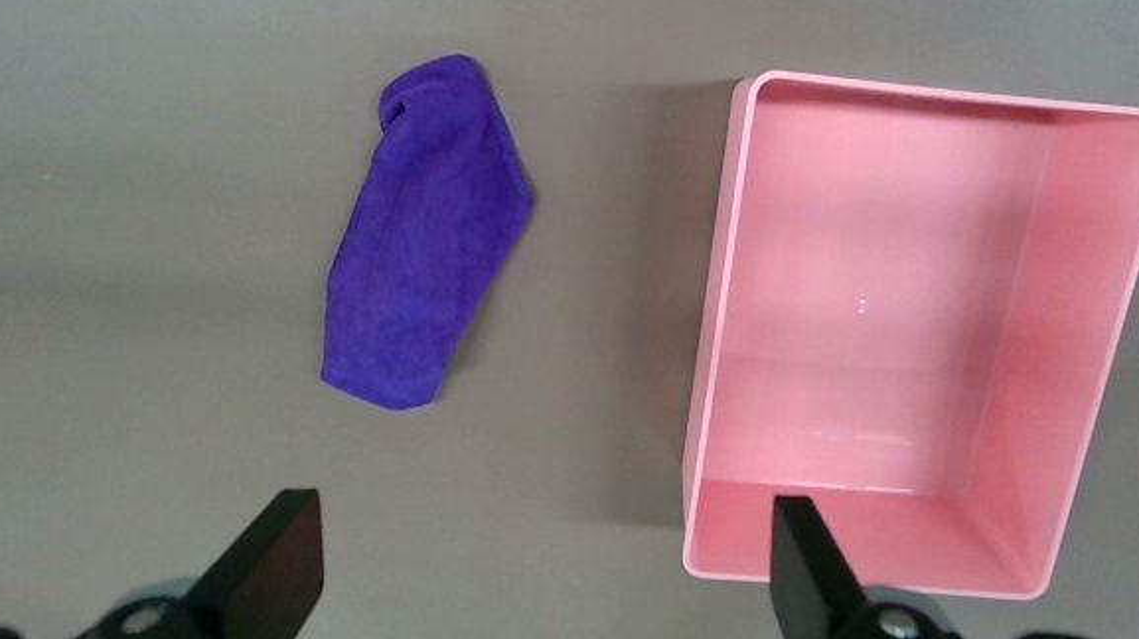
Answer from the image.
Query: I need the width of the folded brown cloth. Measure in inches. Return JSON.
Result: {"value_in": null}
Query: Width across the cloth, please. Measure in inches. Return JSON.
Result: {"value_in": 4.4}
